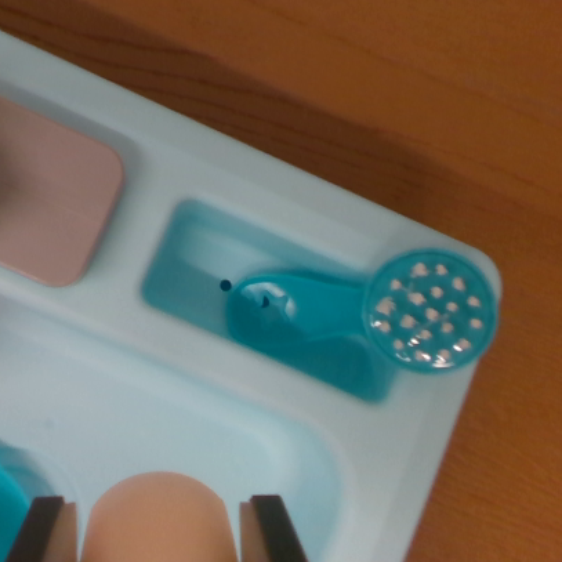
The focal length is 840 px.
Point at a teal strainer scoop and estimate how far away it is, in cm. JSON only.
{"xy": [377, 314], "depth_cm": 27.8}
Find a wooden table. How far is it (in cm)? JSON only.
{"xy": [336, 10], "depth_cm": 39.7}
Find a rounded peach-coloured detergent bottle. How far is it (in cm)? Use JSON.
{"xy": [159, 521], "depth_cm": 14.7}
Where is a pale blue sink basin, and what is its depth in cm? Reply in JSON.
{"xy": [129, 383], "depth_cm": 34.3}
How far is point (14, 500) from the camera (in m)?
0.325
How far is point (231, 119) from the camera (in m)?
0.394
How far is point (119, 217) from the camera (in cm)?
28.6
